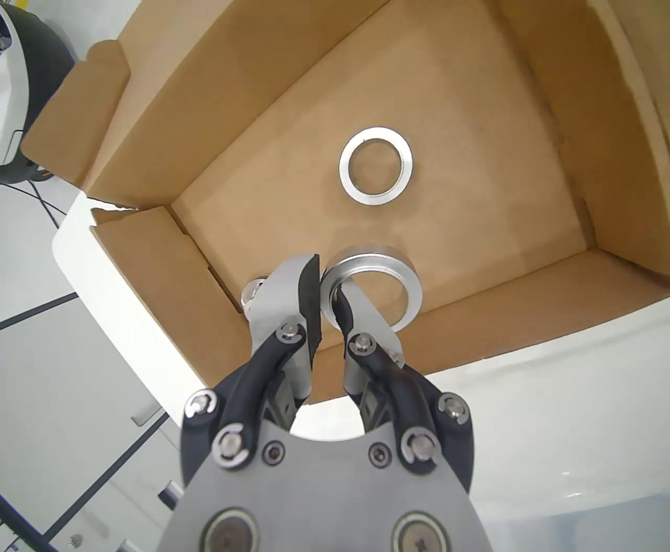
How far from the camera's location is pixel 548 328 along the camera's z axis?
0.133m

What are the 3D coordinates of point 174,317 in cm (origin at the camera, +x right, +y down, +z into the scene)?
(-13.5, 3.3, 21.8)

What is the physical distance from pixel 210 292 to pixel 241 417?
0.204 m

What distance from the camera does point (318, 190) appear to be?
19.7cm

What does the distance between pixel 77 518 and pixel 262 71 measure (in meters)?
0.783

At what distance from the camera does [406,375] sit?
7.8 cm

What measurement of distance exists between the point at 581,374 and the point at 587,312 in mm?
109

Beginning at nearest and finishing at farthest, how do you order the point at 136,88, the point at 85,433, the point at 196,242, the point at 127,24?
the point at 136,88
the point at 196,242
the point at 127,24
the point at 85,433

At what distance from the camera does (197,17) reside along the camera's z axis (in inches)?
5.28

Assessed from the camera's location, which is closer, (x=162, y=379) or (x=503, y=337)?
(x=503, y=337)

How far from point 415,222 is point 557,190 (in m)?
0.090

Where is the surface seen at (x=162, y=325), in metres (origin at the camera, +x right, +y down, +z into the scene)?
(-0.141, 0.039, 0.210)

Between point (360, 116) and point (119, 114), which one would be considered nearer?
point (360, 116)

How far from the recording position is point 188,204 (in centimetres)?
23.8

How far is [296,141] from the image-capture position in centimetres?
19.0

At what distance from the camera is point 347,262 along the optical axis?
110mm

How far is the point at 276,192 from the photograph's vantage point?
0.683 ft

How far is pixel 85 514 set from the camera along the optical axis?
423 mm

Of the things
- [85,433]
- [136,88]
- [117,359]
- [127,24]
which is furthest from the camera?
[117,359]

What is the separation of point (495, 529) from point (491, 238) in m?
0.376

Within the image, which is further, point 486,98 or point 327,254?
point 327,254

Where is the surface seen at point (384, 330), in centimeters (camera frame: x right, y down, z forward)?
(2.3, 1.9, 9.6)

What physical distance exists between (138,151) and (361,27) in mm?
177
